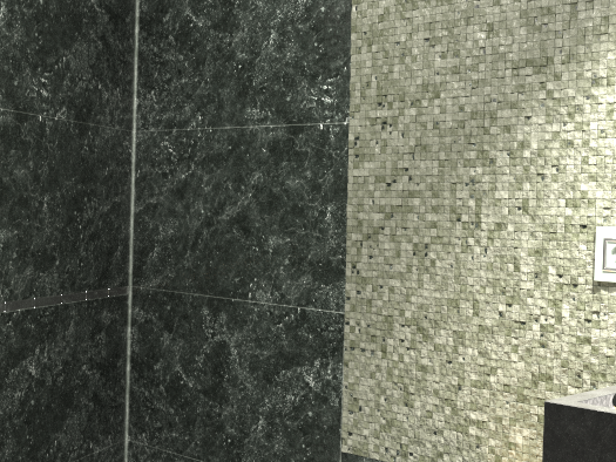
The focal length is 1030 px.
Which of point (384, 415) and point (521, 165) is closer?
point (521, 165)

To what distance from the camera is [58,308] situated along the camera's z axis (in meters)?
3.25

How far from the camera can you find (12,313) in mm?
3023

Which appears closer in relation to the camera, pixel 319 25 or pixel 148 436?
pixel 319 25

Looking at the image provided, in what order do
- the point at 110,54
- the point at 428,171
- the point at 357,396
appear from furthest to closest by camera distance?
1. the point at 110,54
2. the point at 357,396
3. the point at 428,171

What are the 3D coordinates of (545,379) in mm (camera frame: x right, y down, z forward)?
(581, 364, 2481)

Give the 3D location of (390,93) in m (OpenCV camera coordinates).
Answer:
(0.23, -0.38, 2.84)

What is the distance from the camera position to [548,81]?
2479 mm

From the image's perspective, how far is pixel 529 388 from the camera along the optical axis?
2513 millimetres

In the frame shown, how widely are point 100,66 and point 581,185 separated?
1.74 m

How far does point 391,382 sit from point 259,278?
606 mm

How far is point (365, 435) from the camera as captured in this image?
2.90 m

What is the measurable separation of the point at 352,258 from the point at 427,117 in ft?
1.54

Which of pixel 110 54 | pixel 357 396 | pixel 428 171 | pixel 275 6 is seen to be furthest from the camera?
pixel 110 54

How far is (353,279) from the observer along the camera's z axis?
9.62ft

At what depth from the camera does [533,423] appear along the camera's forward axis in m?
2.50

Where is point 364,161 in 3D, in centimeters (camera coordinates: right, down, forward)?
(16, -20, 290)

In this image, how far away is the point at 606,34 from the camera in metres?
2.37

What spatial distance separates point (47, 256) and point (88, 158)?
385 mm

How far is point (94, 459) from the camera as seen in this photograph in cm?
350

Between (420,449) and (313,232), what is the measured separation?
28.2 inches

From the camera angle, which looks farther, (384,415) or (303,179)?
(303,179)

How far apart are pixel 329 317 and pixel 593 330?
87 cm
